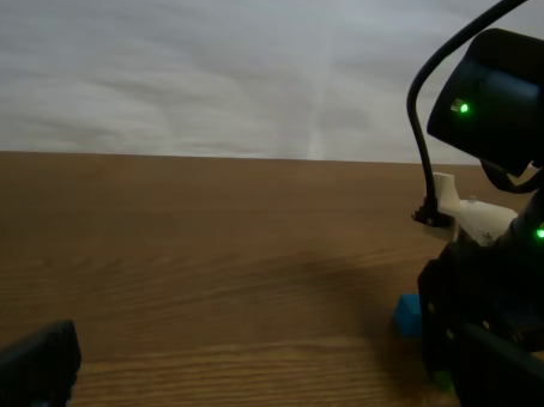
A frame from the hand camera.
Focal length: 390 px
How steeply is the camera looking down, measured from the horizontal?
29 degrees
